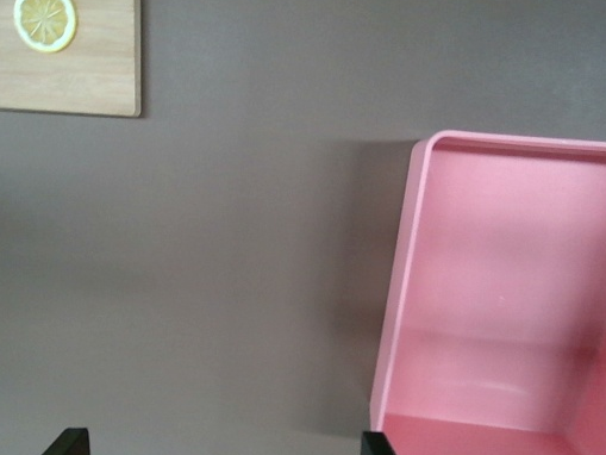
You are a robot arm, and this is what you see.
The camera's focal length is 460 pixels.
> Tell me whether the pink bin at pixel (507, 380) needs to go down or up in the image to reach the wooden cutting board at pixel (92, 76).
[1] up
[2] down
[1]
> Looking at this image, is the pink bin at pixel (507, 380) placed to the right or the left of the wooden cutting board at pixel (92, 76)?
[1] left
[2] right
[2]
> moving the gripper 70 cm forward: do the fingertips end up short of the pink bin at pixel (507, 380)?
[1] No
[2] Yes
[1]
